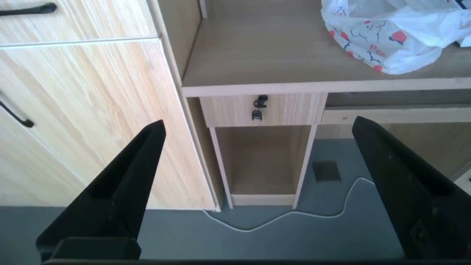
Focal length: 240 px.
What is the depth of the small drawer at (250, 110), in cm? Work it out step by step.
Actual size ≈ 27.7 cm
Edges: (203, 112), (323, 108)
Size in the image = sqrt((323 - 203)^2 + (112 - 108)^2) = 120 px
Depth = focal length * actual size / size in the image = 240 * 27.7 / 120 = 55.4 cm
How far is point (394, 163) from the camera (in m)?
0.096
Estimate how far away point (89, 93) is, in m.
0.522
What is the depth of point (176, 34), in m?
0.486
